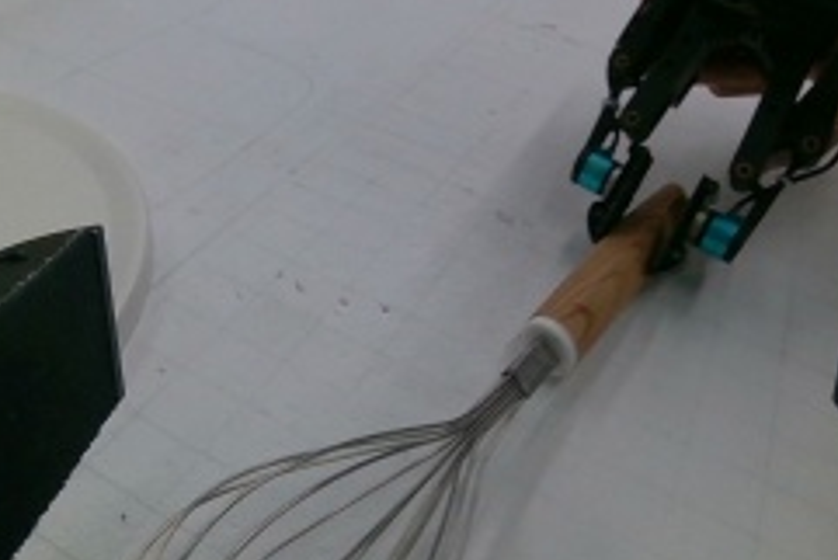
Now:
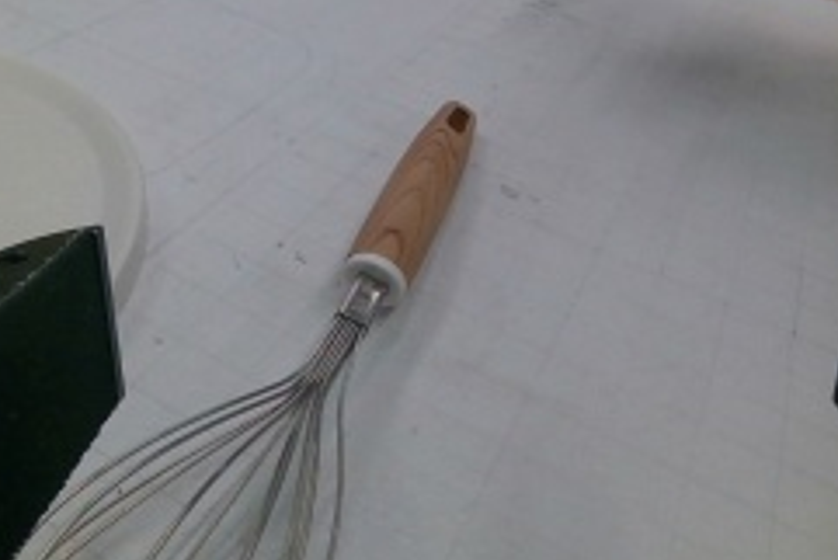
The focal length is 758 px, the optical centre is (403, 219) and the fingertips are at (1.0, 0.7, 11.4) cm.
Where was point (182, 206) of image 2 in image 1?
[186, 238]
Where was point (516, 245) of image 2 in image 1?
[511, 271]
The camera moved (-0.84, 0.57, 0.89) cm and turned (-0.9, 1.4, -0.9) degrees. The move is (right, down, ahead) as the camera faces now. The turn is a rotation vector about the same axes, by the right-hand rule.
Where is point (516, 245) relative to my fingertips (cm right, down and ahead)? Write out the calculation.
Match in image 1: (511, 271)
Lens distortion: small
Without the rotation = (511, 271) rotated by (0.9, -1.4, 0.9) degrees = (491, 260)
Parallax in x = 491 − 516 = -25 px
Pixels from centre = 491 − 403 = 88 px
Depth = (focal length × move right − pixels from centre × move ahead) / parallax = (758 × (-0.84) − 88 × 0.89) / (-25) = (-636.72 − 78.32) / (-25) = -715.04 / (-25) = 28.6 cm
Right of the camera = (x − centre x) × depth / focal length = (516 − 403) × 28.6 / 758 = 4.3 cm
Down from the camera = (y − centre y) × depth / focal length = (245 − 219) × 28.6 / 758 = 1.0 cm
From the fingertips = (right, down, depth) − fingertips = (4.3, 1.0, 28.6) − (1.0, 0.7, 11.4) = (3.3, 0.3, 17.2) cm
Between the fingers? no
